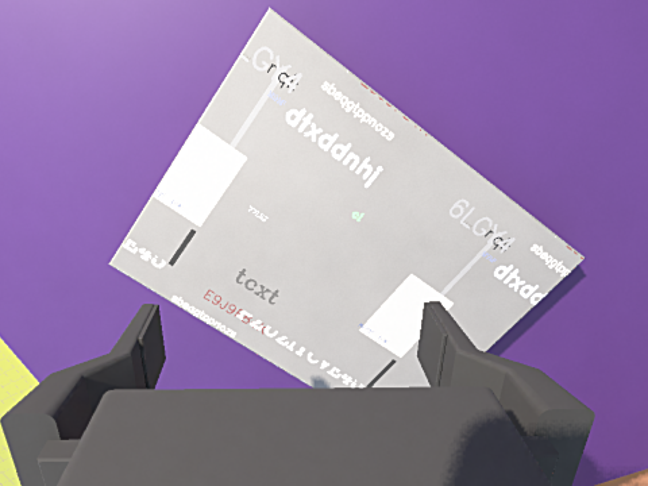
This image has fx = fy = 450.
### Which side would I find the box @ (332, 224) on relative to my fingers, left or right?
right

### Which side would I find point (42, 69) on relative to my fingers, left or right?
left

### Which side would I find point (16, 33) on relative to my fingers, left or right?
left

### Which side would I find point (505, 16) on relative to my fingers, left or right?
right

